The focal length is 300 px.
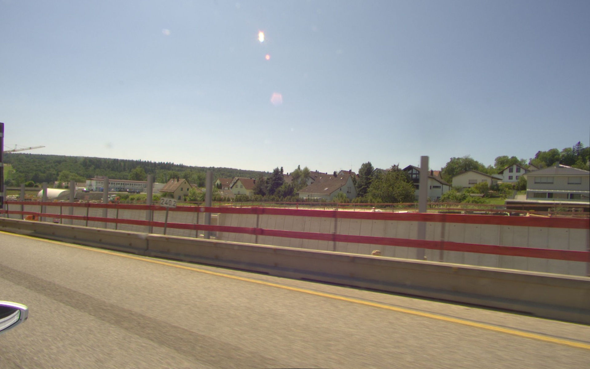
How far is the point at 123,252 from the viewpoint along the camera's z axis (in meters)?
7.82

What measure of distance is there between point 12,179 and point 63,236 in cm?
343

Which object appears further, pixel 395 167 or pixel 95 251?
pixel 395 167

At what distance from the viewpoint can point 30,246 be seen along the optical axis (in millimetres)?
8683

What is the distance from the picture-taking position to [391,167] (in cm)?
7394

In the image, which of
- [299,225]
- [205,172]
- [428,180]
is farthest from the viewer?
[299,225]

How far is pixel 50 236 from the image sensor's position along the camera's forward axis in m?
10.1

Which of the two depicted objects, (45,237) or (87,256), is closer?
(87,256)

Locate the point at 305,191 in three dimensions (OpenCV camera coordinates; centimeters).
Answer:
(247, 24, 7395)

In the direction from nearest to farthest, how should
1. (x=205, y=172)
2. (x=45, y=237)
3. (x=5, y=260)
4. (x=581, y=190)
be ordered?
(x=5, y=260) < (x=45, y=237) < (x=205, y=172) < (x=581, y=190)

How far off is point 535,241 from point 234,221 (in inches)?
1324

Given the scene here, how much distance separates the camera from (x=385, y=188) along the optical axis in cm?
5993

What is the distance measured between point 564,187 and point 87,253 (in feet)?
248

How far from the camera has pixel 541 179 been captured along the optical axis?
6010 centimetres

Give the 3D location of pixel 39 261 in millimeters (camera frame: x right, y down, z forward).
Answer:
(-5641, 1519, 6646)

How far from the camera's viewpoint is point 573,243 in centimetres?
2375

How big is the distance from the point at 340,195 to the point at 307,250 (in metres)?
33.4

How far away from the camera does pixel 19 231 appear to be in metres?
11.4

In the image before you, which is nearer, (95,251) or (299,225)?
(95,251)

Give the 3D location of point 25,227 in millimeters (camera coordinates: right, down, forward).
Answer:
(-10237, 1373, 11460)

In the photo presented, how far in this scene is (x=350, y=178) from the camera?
76299 mm

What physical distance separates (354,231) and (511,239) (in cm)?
1430

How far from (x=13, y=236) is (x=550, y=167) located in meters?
80.6
